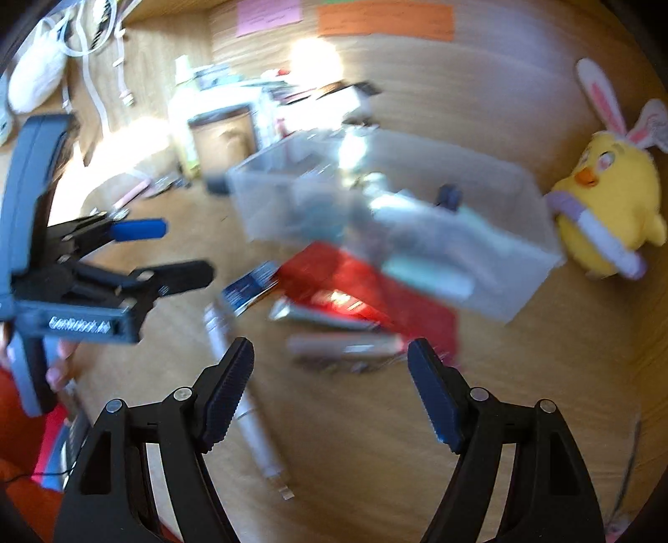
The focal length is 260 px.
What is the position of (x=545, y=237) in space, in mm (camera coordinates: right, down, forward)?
(155, -28, 135)

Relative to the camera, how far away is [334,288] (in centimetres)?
15.7

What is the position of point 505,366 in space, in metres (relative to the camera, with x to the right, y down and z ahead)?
(0.124, 0.064, 0.142)

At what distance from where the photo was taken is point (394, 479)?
0.10 meters

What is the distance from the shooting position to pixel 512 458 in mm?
97

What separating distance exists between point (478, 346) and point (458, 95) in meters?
0.33

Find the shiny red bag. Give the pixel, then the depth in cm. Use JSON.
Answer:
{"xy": [367, 292], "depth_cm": 16.5}

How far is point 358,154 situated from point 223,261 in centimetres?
20.2

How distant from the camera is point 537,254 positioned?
117 mm

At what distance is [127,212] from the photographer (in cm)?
32.2

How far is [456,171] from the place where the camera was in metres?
0.25

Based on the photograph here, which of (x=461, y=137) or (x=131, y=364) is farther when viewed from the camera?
(x=461, y=137)

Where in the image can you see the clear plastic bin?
(396, 225)

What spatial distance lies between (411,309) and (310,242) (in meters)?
0.10

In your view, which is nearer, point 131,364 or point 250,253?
point 131,364

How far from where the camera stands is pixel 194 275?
139 millimetres

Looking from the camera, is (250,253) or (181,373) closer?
(181,373)

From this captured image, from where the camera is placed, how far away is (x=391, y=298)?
0.545 ft

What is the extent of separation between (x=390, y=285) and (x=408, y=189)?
0.17m
